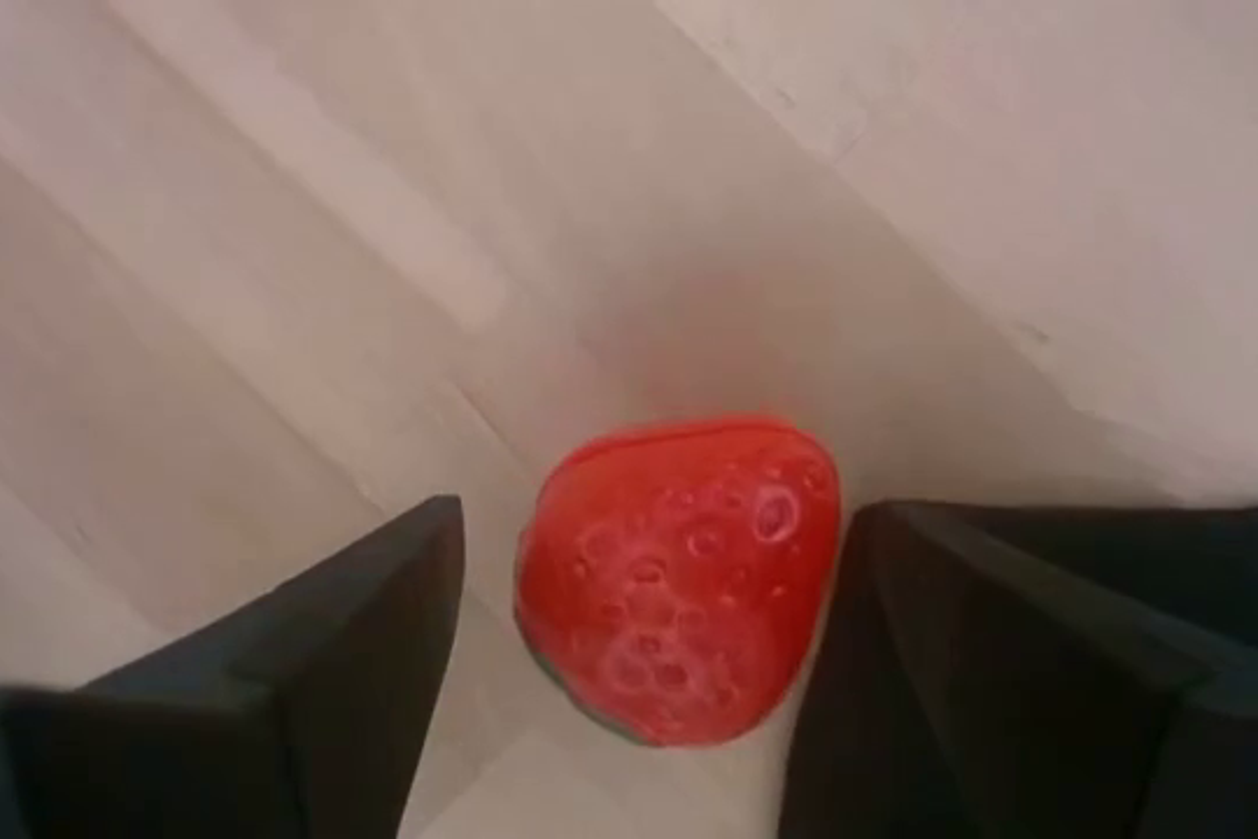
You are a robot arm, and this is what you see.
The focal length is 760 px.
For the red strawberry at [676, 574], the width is 4 centimeters.
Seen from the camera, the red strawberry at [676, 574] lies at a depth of 10 centimeters.
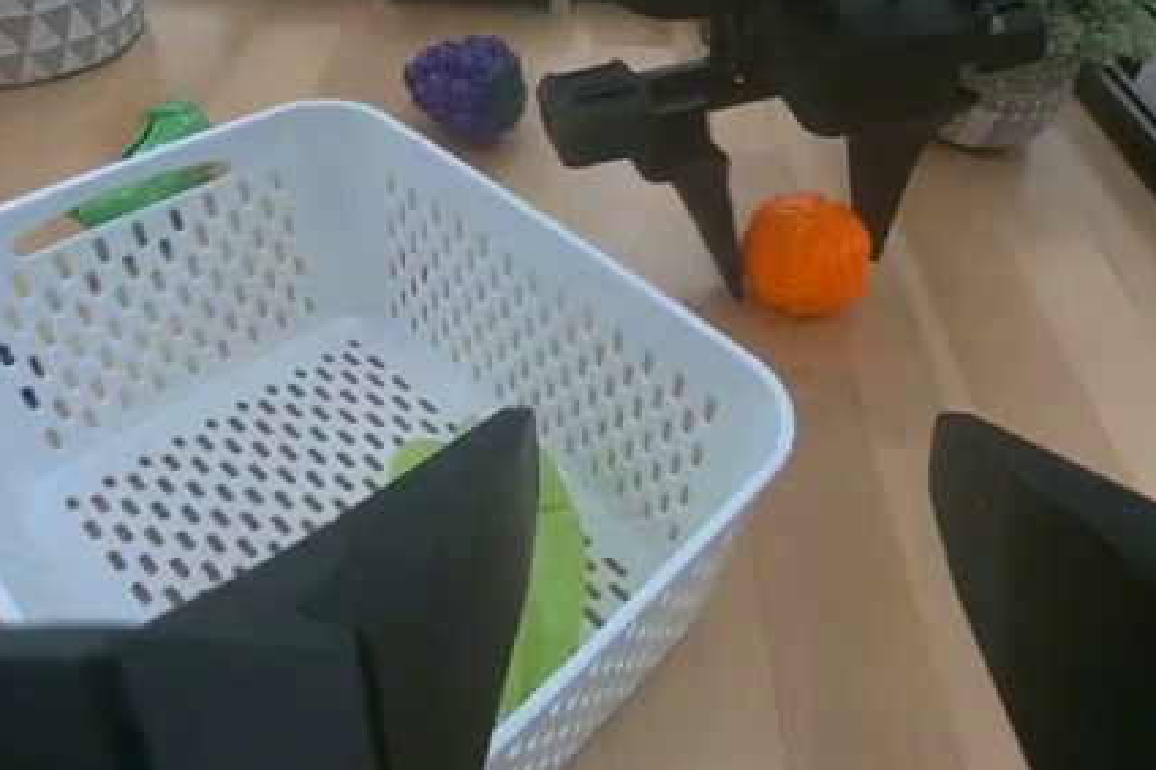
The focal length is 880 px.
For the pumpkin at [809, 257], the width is 5 centimeters.
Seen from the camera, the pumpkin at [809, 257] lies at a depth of 34 centimeters.
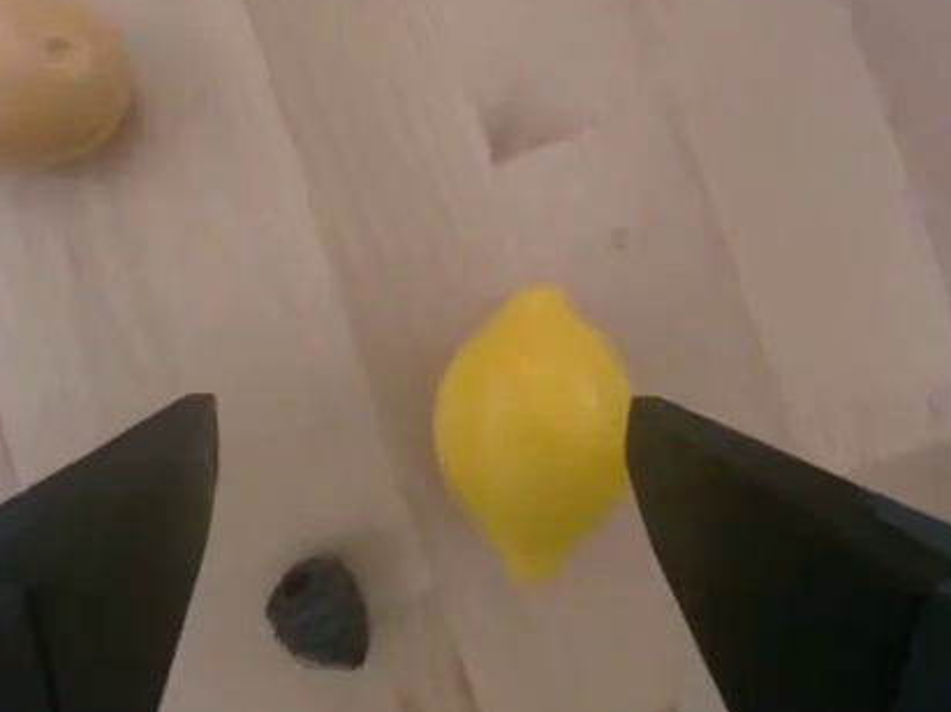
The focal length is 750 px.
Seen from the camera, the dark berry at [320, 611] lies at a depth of 17 centimeters.
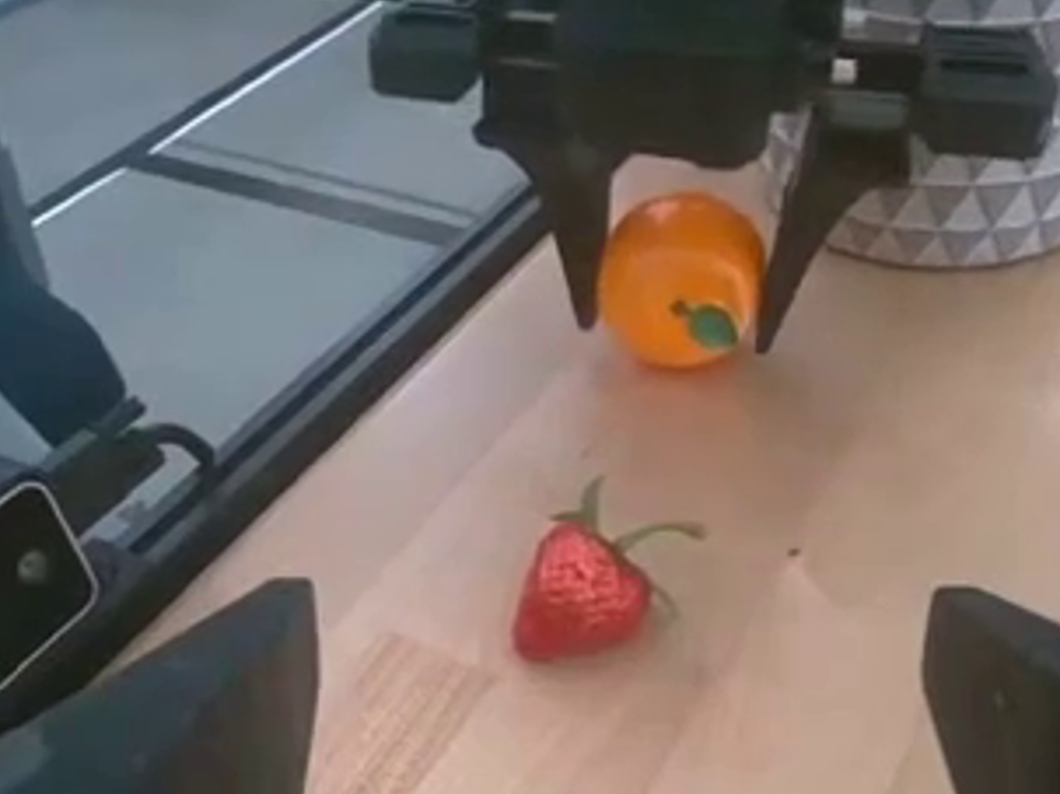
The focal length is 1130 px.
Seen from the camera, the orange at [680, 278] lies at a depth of 34 centimeters.
